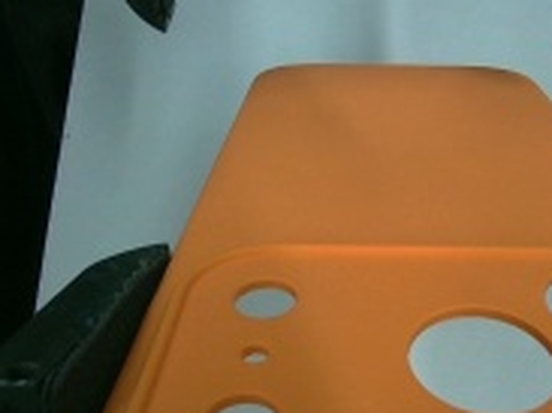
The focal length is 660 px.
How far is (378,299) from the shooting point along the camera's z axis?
0.079m

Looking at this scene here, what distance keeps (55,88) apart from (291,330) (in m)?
0.304

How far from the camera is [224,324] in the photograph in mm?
77

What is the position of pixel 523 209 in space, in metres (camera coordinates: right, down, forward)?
(0.037, 0.000, 0.095)

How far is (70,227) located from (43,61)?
5.98 inches

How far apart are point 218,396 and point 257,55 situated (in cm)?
20.5

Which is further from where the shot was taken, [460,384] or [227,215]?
[460,384]

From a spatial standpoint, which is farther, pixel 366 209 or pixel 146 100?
pixel 146 100

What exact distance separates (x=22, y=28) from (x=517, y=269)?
0.335m

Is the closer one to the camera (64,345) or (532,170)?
(64,345)

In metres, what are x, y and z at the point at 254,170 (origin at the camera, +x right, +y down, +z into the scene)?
(-0.003, -0.006, 0.113)

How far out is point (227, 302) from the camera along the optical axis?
0.080 m

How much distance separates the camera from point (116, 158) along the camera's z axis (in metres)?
0.242

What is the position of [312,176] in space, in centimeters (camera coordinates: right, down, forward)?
(0.6, -0.5, 10.9)

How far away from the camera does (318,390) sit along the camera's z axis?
0.222 ft

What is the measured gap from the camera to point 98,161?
0.792 ft

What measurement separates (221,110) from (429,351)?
11.7 centimetres

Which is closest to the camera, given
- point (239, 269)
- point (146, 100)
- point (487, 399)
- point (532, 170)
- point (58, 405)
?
point (58, 405)

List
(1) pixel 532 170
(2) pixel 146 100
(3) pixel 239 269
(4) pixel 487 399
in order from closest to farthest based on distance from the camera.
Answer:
(3) pixel 239 269
(1) pixel 532 170
(4) pixel 487 399
(2) pixel 146 100

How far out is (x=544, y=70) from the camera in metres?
0.266

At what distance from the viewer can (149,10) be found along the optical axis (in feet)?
0.492

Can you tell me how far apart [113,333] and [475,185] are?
2.35 inches

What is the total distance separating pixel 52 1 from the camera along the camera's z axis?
373 millimetres
